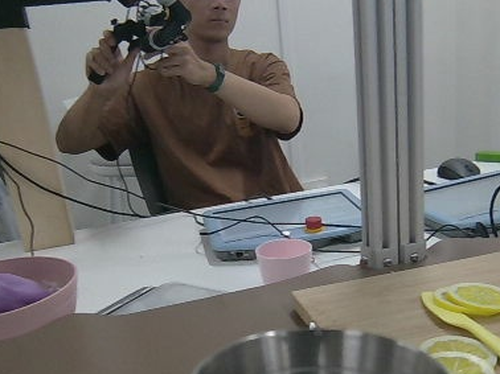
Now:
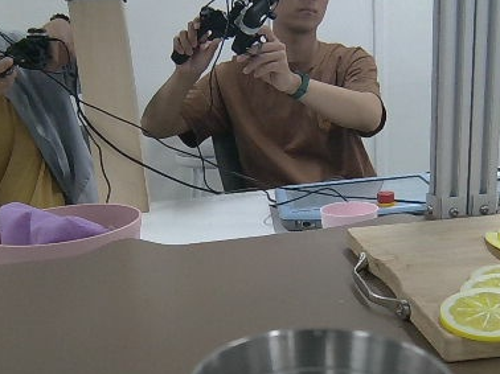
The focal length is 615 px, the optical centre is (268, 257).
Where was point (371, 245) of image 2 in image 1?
[317, 312]
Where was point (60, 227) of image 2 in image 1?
out of view
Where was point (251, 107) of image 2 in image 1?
[168, 122]
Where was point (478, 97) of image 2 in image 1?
[404, 155]
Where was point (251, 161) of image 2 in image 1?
[172, 172]
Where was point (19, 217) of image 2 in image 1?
out of view
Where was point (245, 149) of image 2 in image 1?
[164, 164]
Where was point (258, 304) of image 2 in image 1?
out of view
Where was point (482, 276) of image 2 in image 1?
hidden
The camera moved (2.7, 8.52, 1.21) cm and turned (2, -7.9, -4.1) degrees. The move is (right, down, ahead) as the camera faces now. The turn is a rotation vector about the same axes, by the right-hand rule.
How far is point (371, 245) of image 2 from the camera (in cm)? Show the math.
Match in image 1: (317, 312)
Lens distortion: small
With the camera's turn undone = (317, 312) rotated by (-2, 7.9, 4.1) degrees = (399, 342)
Parallax in y = 342 − 245 = 97 px
Pixels from centre = 342 − 257 = 85 px
Depth = (focal length × move down − pixels from centre × move ahead) ÷ parallax = (615 × 8.52 − 85 × 1.21) ÷ 97 = (5239.8 − 102.85) ÷ 97 = 5136.95 ÷ 97 = 53.0 cm
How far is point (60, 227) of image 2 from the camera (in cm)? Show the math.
Match in image 1: out of view, so can't triangulate
Depth by eye ≈ 73.3 cm
